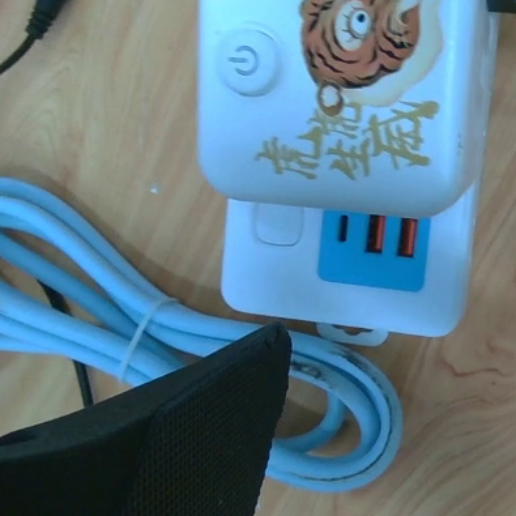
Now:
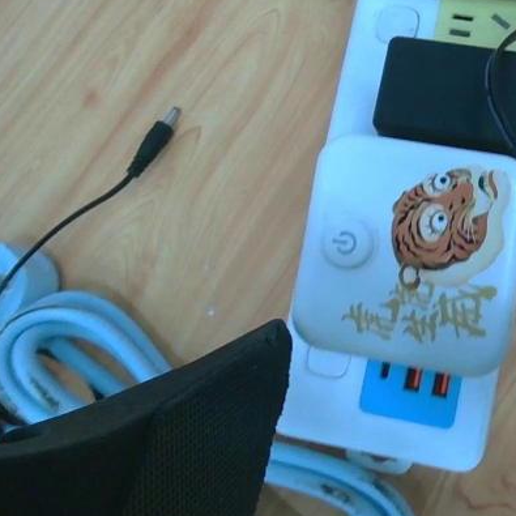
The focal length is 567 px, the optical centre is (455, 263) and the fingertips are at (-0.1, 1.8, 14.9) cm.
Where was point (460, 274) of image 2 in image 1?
[391, 89]
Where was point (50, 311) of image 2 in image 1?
out of view
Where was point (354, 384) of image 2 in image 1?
[310, 250]
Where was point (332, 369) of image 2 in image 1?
[284, 237]
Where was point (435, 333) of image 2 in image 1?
[368, 166]
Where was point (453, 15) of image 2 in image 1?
out of view
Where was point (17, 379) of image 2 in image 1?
out of view
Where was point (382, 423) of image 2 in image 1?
[348, 292]
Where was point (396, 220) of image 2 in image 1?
[305, 26]
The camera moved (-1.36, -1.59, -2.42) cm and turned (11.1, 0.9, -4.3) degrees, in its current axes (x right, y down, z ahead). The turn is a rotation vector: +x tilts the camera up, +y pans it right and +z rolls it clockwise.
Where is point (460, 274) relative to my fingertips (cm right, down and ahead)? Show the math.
Same point in image 1: (391, 89)
Lens distortion: small
With the camera's turn undone = (391, 89) rotated by (-11.1, -0.9, 4.3) degrees = (393, 199)
Shift in y = 199 - 274 = -75 px
Pixels from centre = 199 - 263 = -64 px
Depth = (focal length · move down - pixels from centre · move ahead) / shift = (567 · (-1.59) - (-64) · (-2.42)) / (-75) = (-901.53 - 154.88) / (-75) = -1056.41 / (-75) = 14.1 cm
Right of the camera = (x - centre x) · depth / focal length = (460 - 455) · 14.1 / 567 = 0.1 cm
Down from the camera = (y - centre y) · depth / focal length = (274 - 263) · 14.1 / 567 = 0.3 cm
From the fingertips = (right, down, depth) - fingertips = (0.1, 0.3, 14.1) - (-0.1, 1.8, 14.9) = (0.2, -1.5, -0.8) cm
Between the fingers? maybe
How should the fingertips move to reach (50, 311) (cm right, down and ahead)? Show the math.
Same point in image 1: out of view, so can't triangulate
Depth by eye ≈ 21.2 cm
Right of the camera ≈ -15.4 cm
Down from the camera ≈ 1.8 cm
From the fingertips = (right, down, depth) - fingertips = (-15.4, 1.8, 21.2) - (-0.1, 1.8, 14.9) = (-15.3, 0.0, 6.3) cm
Between the fingers? no
